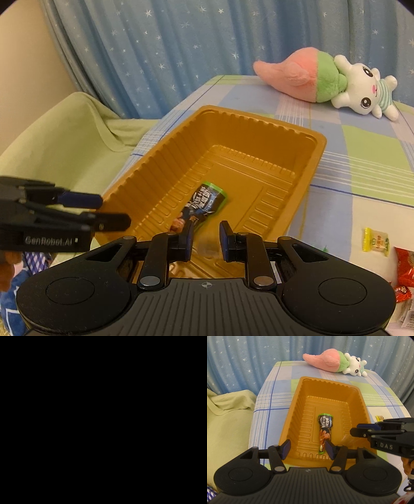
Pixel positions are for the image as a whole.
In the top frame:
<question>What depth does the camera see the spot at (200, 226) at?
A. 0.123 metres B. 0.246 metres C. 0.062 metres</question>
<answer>B. 0.246 metres</answer>
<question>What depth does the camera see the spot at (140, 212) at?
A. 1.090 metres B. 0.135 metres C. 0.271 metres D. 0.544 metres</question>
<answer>C. 0.271 metres</answer>
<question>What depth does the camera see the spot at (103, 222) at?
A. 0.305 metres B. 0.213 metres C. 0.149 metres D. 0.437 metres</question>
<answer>C. 0.149 metres</answer>
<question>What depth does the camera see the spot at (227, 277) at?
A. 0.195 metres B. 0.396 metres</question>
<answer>A. 0.195 metres</answer>
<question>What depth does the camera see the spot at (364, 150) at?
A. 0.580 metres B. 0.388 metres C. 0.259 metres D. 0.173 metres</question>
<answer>C. 0.259 metres</answer>
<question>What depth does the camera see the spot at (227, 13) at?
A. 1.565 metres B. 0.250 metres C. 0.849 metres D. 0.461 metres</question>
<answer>D. 0.461 metres</answer>
